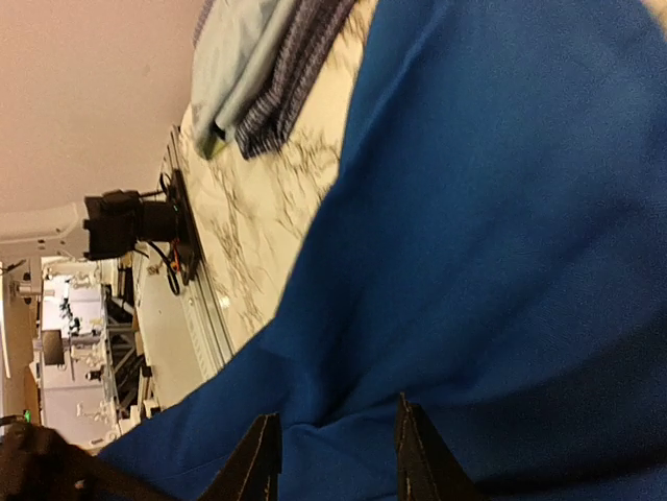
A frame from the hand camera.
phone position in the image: Not found.
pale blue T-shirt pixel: (229,63)
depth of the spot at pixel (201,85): 29.1 cm.
